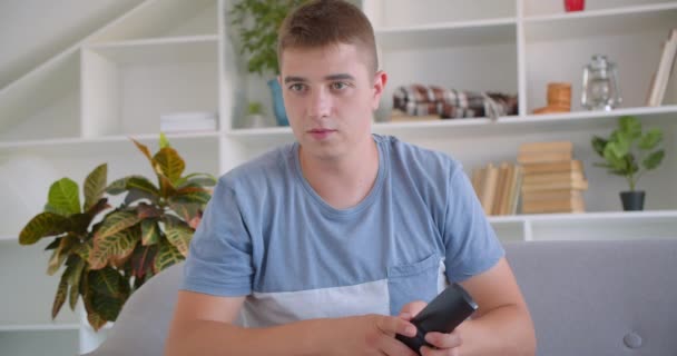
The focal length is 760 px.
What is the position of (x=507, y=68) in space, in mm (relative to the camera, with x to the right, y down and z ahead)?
(772, -502, 3477)

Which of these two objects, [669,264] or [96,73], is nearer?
[669,264]

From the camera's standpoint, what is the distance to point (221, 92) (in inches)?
133

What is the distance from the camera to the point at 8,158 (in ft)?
12.1

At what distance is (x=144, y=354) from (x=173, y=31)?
250 centimetres

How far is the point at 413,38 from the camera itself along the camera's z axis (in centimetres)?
336

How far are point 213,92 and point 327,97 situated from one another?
2.44 metres

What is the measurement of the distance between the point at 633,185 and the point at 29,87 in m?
2.74

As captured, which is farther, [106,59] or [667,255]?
[106,59]

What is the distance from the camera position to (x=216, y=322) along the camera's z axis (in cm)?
131

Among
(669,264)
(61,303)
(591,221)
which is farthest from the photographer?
(591,221)

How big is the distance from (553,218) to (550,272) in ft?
5.03

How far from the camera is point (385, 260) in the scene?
142cm

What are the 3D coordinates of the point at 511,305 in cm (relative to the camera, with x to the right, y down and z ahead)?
(31, 23, 137)

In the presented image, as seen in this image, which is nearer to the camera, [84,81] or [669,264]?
[669,264]

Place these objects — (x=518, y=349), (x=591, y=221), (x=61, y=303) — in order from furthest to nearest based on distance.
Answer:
(x=591, y=221), (x=61, y=303), (x=518, y=349)

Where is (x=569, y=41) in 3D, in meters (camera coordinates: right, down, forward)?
(1.05, -0.62, 3.45)

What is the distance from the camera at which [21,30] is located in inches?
146

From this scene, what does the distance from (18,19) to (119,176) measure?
91 cm

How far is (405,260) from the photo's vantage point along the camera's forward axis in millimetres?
1433

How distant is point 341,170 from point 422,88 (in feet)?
6.36

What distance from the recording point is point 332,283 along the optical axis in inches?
55.6

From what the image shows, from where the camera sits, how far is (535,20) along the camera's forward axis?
10.4 feet
